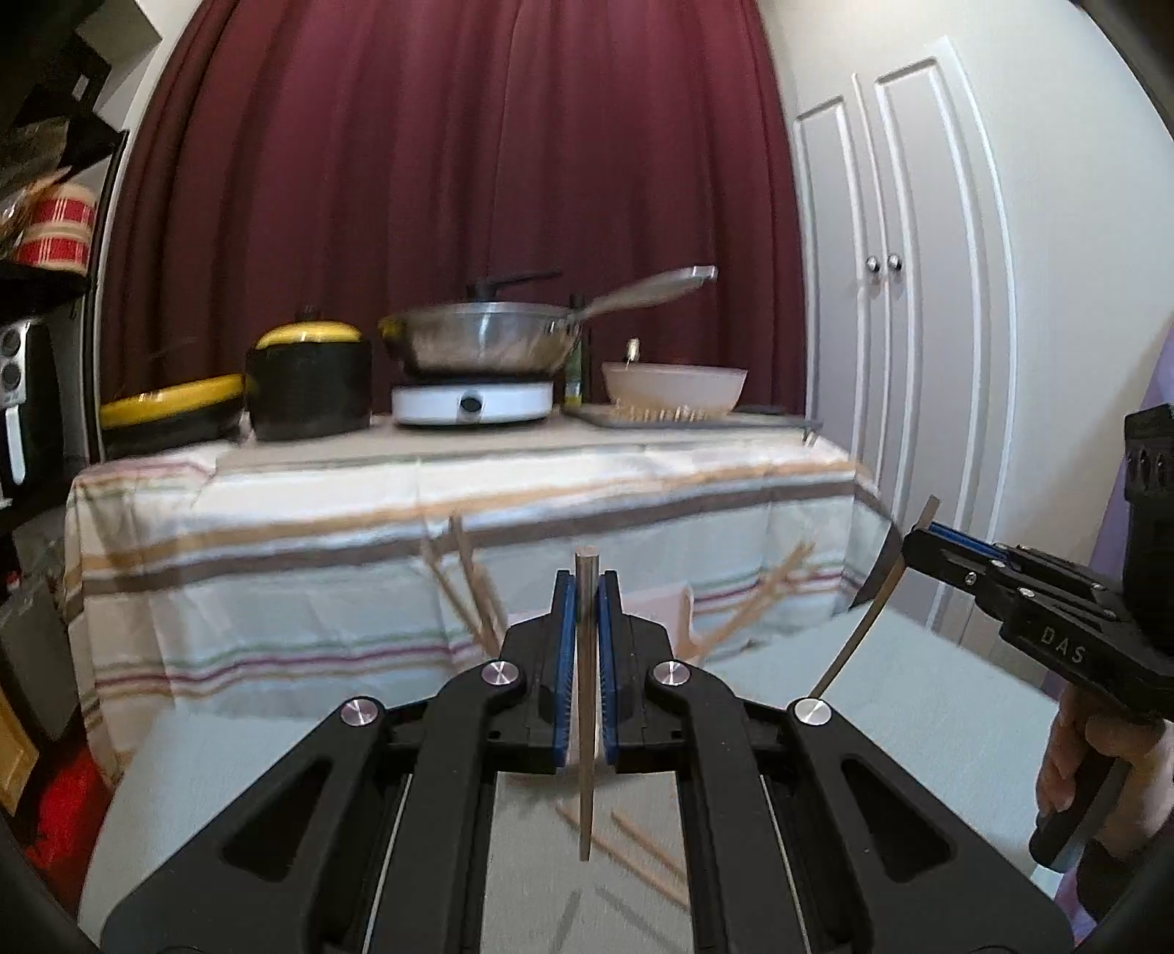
[request] Along the viewing direction, how far away is the wooden chopstick at pixel <601, 842> (meters)?
[reply] 0.261
[request] How long is the white bowl (meters)?
[reply] 0.207
[request] How much is the distance from the wooden chopstick at pixel <601, 842> to the striped cloth at pixel <263, 591> (meters)?
[reply] 0.443
[request] Order the striped cloth and the white bowl by distance to the camera: which is closest?
[reply] striped cloth
